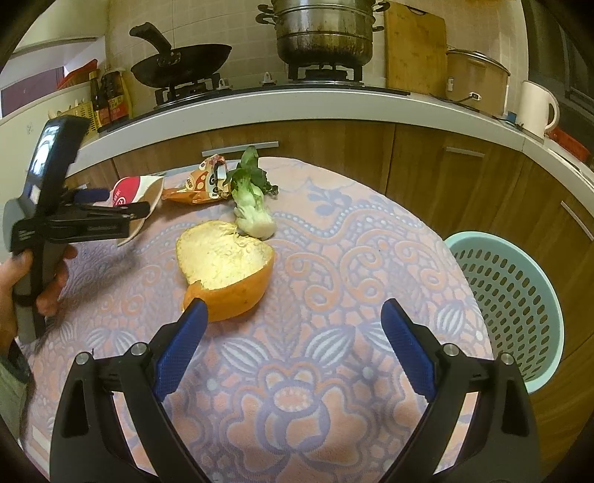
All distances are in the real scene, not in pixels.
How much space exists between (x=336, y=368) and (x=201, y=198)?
0.22 m

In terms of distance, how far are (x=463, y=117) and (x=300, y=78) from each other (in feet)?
1.50

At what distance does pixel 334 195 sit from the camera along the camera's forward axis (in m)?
0.26

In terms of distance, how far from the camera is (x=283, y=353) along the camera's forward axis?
0.442ft

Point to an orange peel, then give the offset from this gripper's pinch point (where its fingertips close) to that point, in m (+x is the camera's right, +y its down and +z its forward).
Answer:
[226,268], offset (-0.058, -0.015, 0.050)

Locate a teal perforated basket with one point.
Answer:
(512, 304)

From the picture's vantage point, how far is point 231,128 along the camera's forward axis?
1.159 feet

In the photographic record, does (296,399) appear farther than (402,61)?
No

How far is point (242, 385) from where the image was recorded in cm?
11.9

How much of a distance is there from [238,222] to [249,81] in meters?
0.82

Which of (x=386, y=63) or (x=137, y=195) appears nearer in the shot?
(x=137, y=195)

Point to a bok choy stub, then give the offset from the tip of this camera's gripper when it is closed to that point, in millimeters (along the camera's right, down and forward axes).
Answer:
(252,207), offset (-41, -68, 76)

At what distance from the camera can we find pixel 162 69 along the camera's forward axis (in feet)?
1.21

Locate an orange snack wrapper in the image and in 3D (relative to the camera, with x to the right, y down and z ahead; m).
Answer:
(202,185), at (-0.115, -0.069, 0.257)

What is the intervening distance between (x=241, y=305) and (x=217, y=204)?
0.16 m

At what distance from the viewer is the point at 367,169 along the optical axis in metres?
0.43

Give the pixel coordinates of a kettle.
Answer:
(535, 108)

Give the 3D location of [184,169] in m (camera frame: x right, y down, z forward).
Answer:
(-0.189, -0.122, 0.338)

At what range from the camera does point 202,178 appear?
0.864ft

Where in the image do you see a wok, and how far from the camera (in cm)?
[182,62], 37.8 cm

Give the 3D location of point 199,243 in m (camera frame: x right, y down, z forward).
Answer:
(-0.080, 0.001, 0.177)

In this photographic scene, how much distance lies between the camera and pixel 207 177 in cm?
26.2

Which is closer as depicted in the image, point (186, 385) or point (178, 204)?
point (186, 385)
